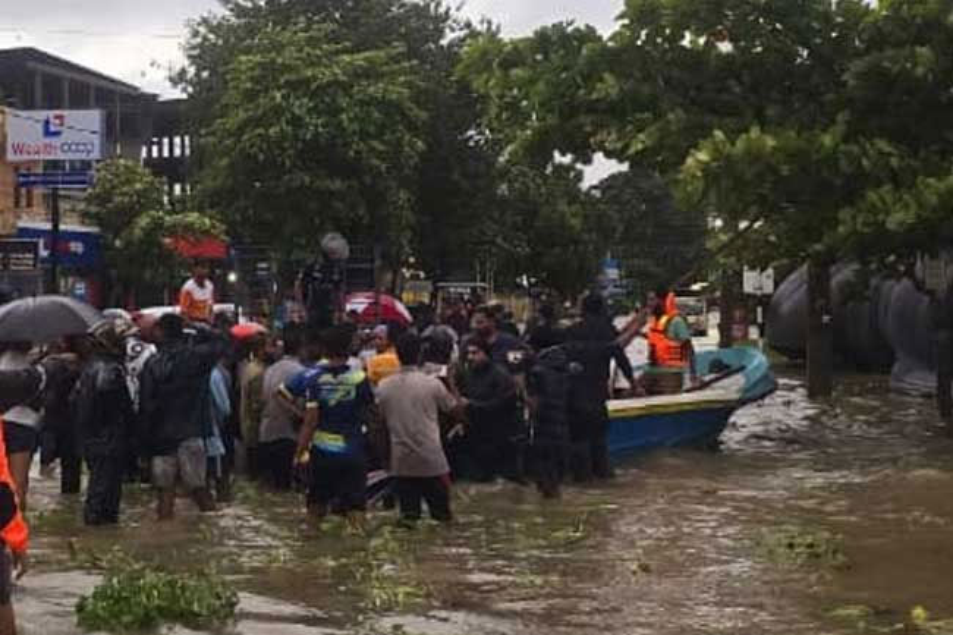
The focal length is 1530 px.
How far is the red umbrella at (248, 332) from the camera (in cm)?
1406.2
